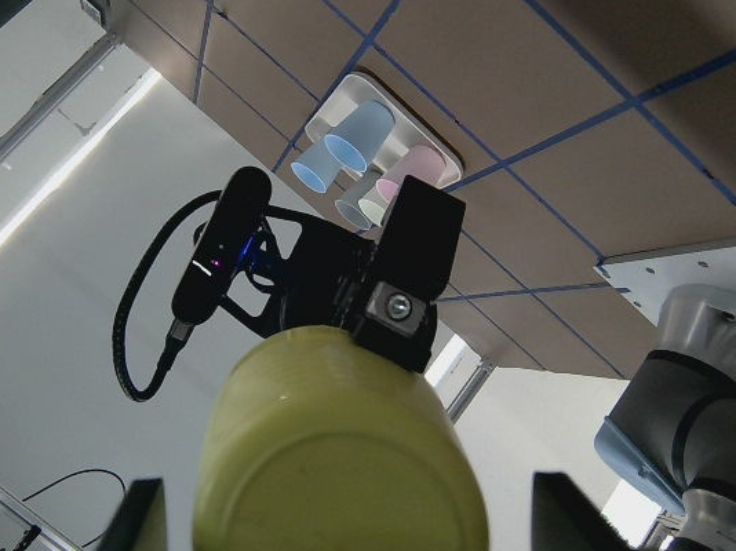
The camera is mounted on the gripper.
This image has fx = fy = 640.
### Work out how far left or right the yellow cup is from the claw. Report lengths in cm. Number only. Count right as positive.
-0.3

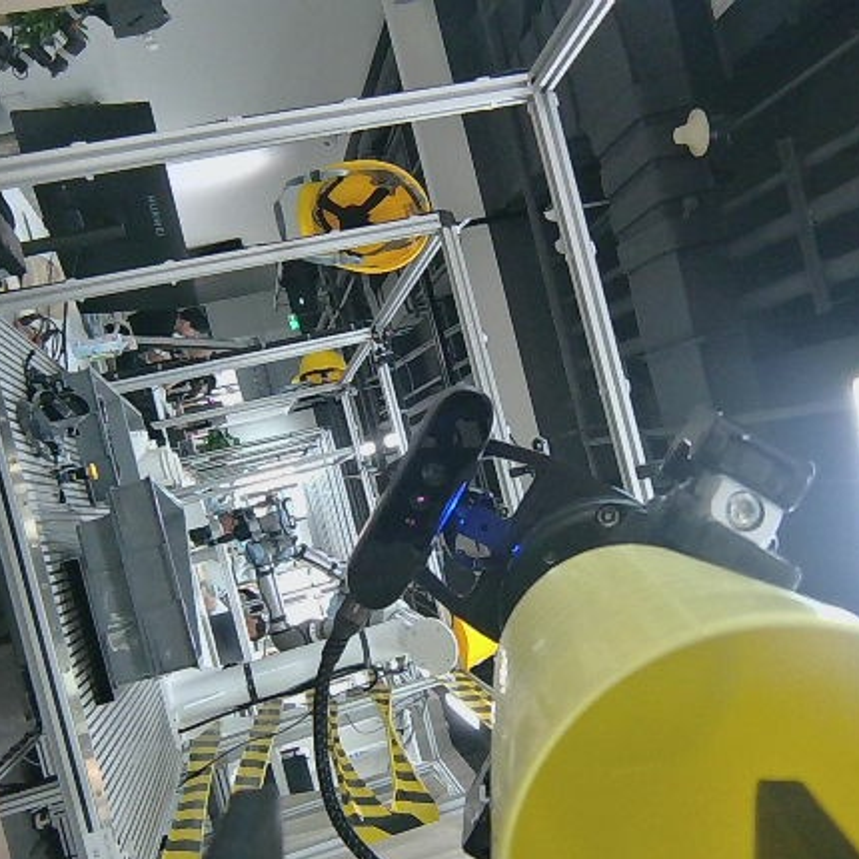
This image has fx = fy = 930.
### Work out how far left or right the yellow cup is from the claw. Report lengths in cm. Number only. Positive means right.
+3.5

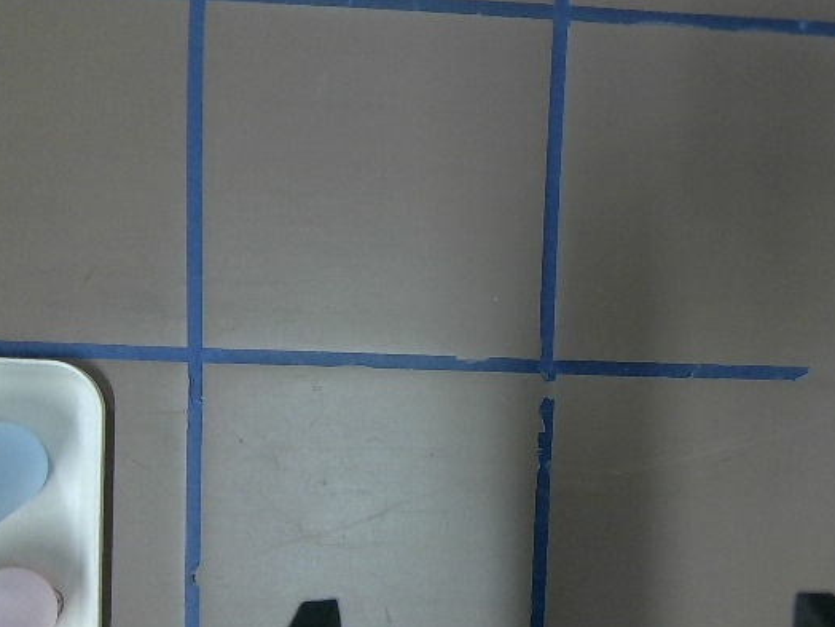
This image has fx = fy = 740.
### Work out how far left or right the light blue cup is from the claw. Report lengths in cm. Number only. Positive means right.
-32.3

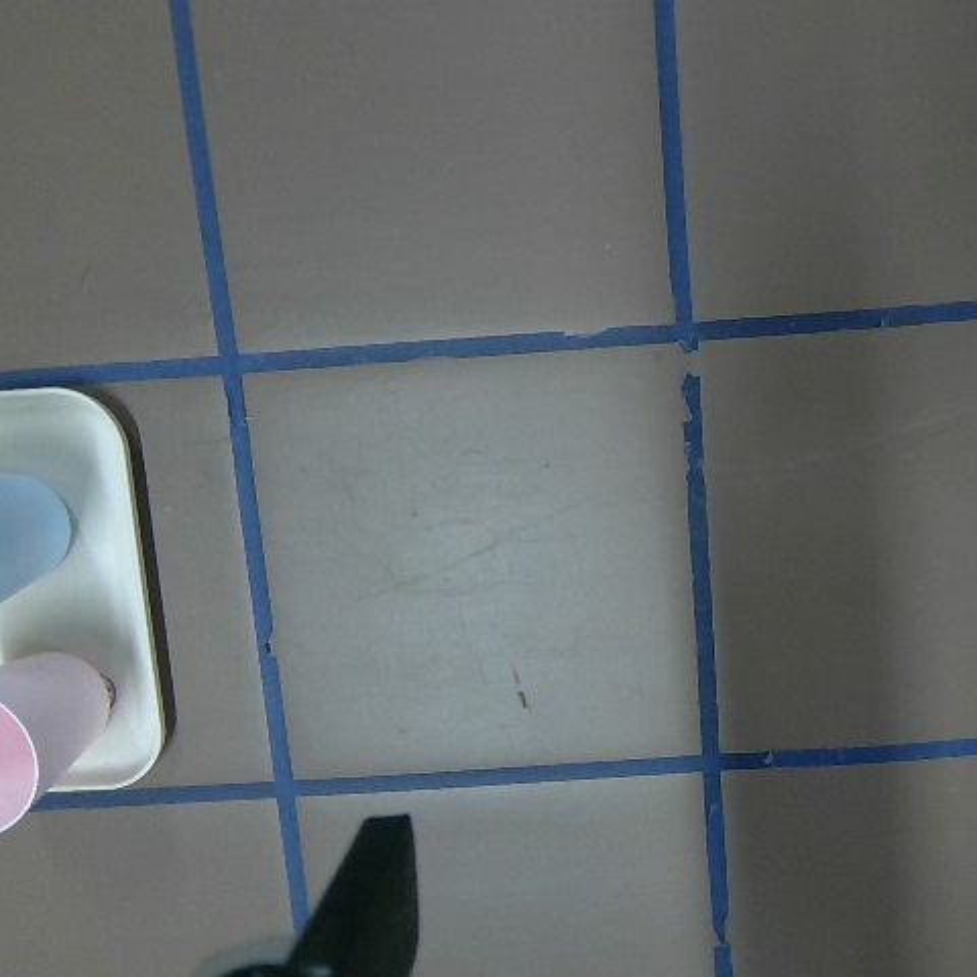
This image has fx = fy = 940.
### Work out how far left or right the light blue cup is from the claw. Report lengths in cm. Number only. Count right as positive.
-31.0

